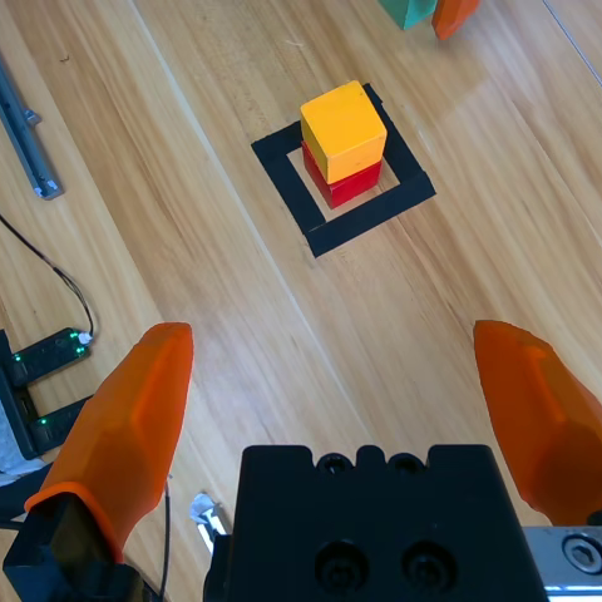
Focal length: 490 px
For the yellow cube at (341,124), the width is 1.8in.
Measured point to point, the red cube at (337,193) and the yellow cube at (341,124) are 2.2in apart.
